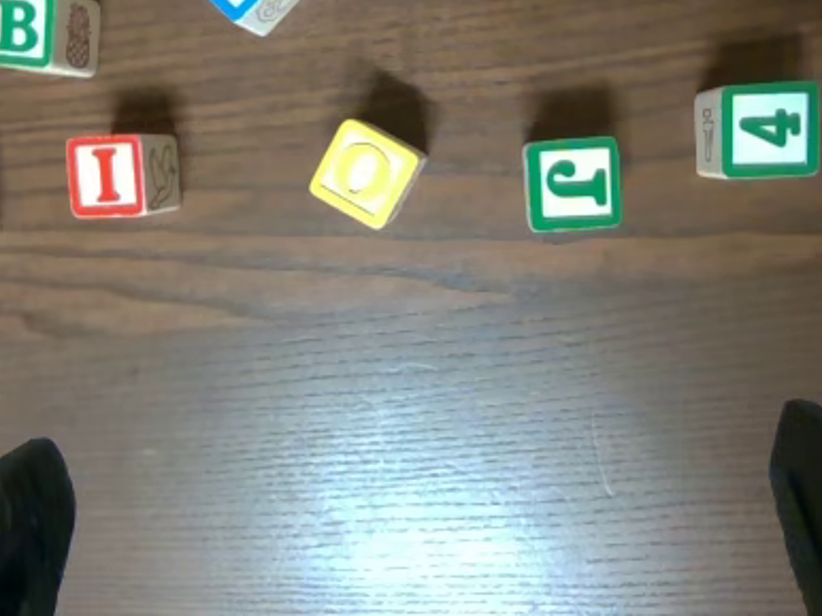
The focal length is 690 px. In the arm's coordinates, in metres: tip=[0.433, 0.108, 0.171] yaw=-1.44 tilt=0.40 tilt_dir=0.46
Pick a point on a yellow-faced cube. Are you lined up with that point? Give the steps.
Yellow-faced cube: at (371, 165)
Going straight down, the gripper lands at: (464, 295)
Gap right in the image ≈ -0.031 m
Gap up in the image ≈ 0.049 m
Image right, in the arm's axes = (cos(yaw), sin(yaw)) = (cos(-1.44), sin(-1.44)) = (0.130, -0.991)
Image up, in the arm's axes = (-sin(yaw), cos(yaw)) = (0.991, 0.130)
Move = gap right × image right + gap up × image up = -0.031 × (0.130, -0.991) + 0.049 × (0.991, 0.130) = (0.045, 0.037) m
Target = tip + move = (0.433, 0.108) + (0.045, 0.037) = (0.478, 0.145) m
Length of the move = √(0.045² + 0.037²) = 0.058 m
Lined up (within 0.02 m)? 0.058 ≥ 0.02, so no
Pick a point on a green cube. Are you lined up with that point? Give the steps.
Green cube: at (39, 22)
Going straight down, the gripper lands at: (464, 295)
Gap right in the image ≈ -0.153 m
Gap up in the image ≈ 0.102 m
Image right, in the arm's axes = (cos(yaw), sin(yaw)) = (cos(-1.44), sin(-1.44)) = (0.130, -0.991)
Image up, in the arm's axes = (-sin(yaw), cos(yaw)) = (0.991, 0.130)
Move = gap right × image right + gap up × image up = -0.153 × (0.130, -0.991) + 0.102 × (0.991, 0.130) = (0.081, 0.165) m
Target = tip + move = (0.433, 0.108) + (0.081, 0.165) = (0.514, 0.273) m
Length of the move = √(0.081² + 0.165²) = 0.184 m
Lined up (within 0.02 m)? 0.184 ≥ 0.02, so no
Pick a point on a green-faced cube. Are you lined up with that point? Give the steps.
Green-faced cube: at (759, 128)
Going straight down, the gripper lands at: (464, 295)
Gap right in the image ≈ 0.096 m
Gap up in the image ≈ 0.061 m
Image right, in the arm's axes = (cos(yaw), sin(yaw)) = (cos(-1.44), sin(-1.44)) = (0.130, -0.991)
Image up, in the arm's axes = (-sin(yaw), cos(yaw)) = (0.991, 0.130)
Move = gap right × image right + gap up × image up = 0.096 × (0.130, -0.991) + 0.061 × (0.991, 0.130) = (0.073, -0.087) m
Target = tip + move = (0.433, 0.108) + (0.073, -0.087) = (0.506, 0.021) m
Length of the move = √(0.073² + (-0.087)²) = 0.114 m
Lined up (within 0.02 m)? 0.114 ≥ 0.02, so no
